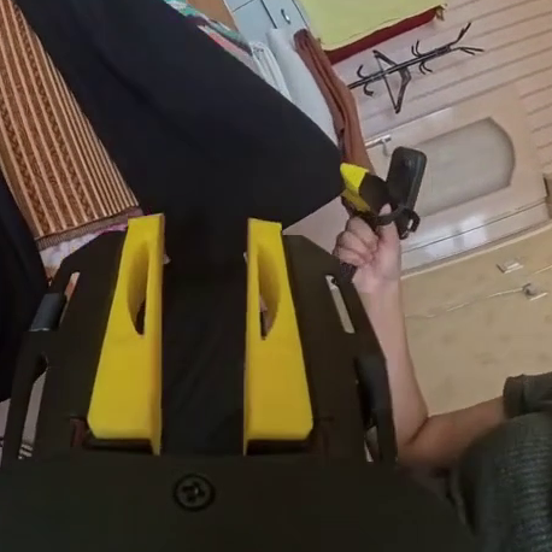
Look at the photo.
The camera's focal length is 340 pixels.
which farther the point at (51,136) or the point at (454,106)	The point at (454,106).
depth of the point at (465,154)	2.30m.
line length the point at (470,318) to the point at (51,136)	1.42m.
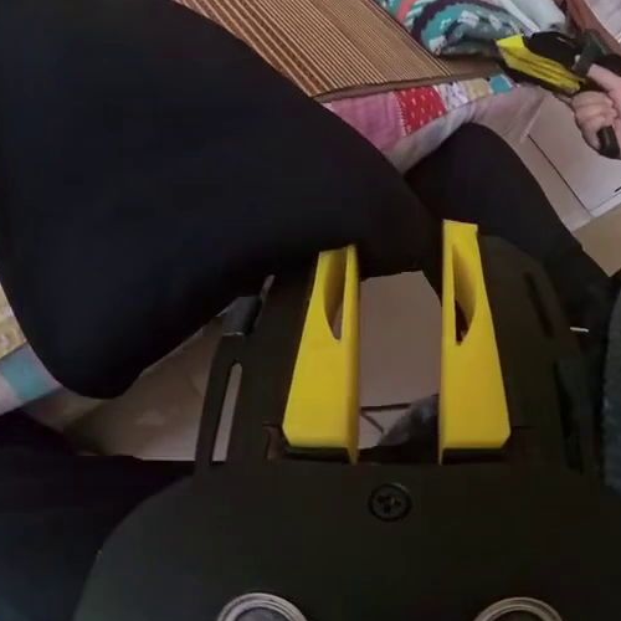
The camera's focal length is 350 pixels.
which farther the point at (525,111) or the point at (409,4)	The point at (525,111).
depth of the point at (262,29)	0.36m.
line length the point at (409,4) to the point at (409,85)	0.23m.
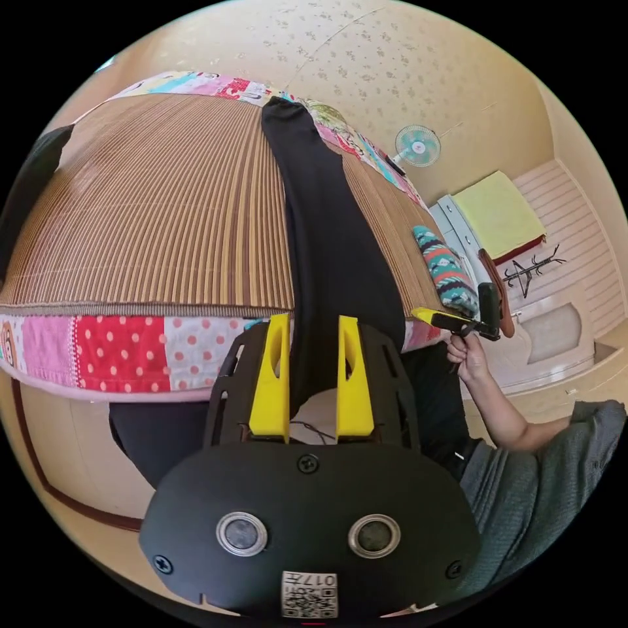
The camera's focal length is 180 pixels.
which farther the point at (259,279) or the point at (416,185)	The point at (416,185).
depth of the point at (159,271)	0.18m.
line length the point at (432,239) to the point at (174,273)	0.92m.
